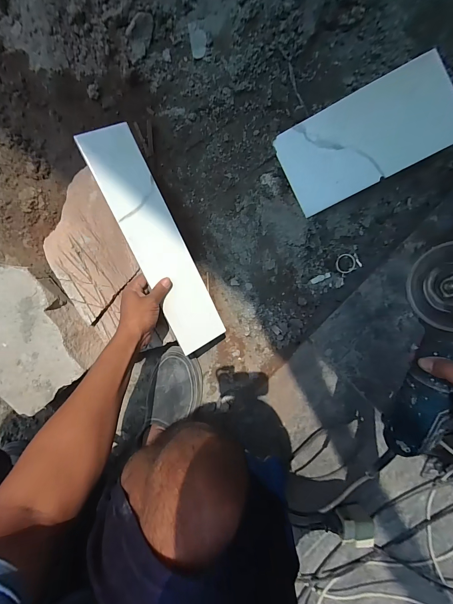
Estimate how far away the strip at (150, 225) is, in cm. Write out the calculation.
Edge pixels: (100, 128), (208, 343)
True span ≈ 41.2 cm
Span in the image = sqrt((208 - 100)^2 + (343 - 128)^2) = 241 px
Focal length ≈ 280 px
Depth = focal length * true span / span in the image = 280 * 41.2 / 241 = 47.9 cm
